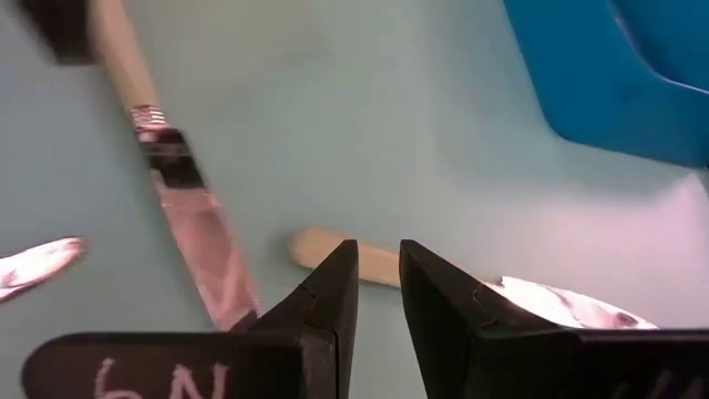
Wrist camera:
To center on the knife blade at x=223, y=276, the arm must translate left.
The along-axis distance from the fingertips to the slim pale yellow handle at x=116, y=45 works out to 7.9 centimetres.
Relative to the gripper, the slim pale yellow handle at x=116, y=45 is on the left.
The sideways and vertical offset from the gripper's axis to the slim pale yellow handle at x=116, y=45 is 11.7 centimetres to the left and 6.3 centimetres up.
